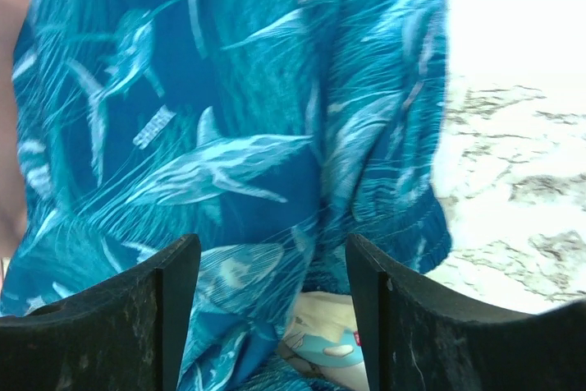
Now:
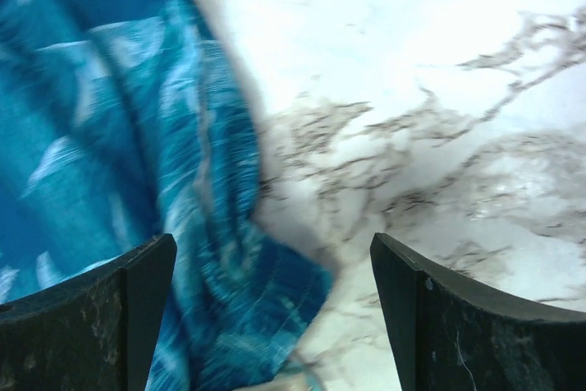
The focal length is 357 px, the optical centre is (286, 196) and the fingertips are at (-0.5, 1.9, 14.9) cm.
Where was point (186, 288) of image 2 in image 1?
[345, 191]
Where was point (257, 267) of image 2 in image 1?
[418, 202]
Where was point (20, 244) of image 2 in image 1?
[188, 90]
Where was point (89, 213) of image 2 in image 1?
[291, 88]
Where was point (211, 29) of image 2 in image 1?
out of view
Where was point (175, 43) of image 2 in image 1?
out of view
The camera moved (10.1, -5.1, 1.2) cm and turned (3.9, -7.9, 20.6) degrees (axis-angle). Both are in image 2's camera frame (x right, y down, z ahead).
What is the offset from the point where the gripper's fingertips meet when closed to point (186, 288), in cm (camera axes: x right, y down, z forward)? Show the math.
Same point in image 1: (345, 191)
Lens distortion: small
With the camera's turn undone = (345, 191) rotated by (-3.9, 7.9, -20.6) degrees = (395, 185)
Parallax in x = 395 - 186 = 209 px
Pixels from centre = 395 - 286 = 109 px
Depth = (focal length * move right - pixels from centre * move ahead) / parallax = (357 * 10.1 - 109 * 1.2) / 209 = (3605.7 - 130.8) / 209 = 3474.9 / 209 = 16.6 cm
Right of the camera = (x - centre x) * depth / focal length = (186 - 286) * 16.6 / 357 = -4.6 cm
Down from the camera = (y - centre y) * depth / focal length = (288 - 196) * 16.6 / 357 = 4.3 cm
Offset = (right, down, depth) - fingertips = (-4.6, 4.3, 16.6) - (-0.5, 1.9, 14.9) = (-4.1, 2.4, 1.7) cm
If I closed now, would that point be between the fingertips? no
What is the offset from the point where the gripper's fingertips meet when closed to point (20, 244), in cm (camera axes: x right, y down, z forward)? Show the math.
Same point in image 1: (188, 90)
Lens distortion: small
With the camera's turn undone = (188, 90) rotated by (-3.9, 7.9, -20.6) degrees = (214, 149)
Parallax in x = 214 - 20 = 194 px
Pixels from centre = 214 - 286 = -72 px
Depth = (focal length * move right - pixels from centre * move ahead) / parallax = (357 * 10.1 - (-72) * 1.2) / 194 = (3605.7 - (-86.4)) / 194 = 3692.1 / 194 = 19.0 cm
Right of the camera ~ -14.4 cm
Down from the camera ~ 2.6 cm
Offset = (right, down, depth) - fingertips = (-14.4, 2.6, 19.0) - (-0.5, 1.9, 14.9) = (-13.9, 0.7, 4.1) cm
If I closed now, would that point be between the fingertips? no
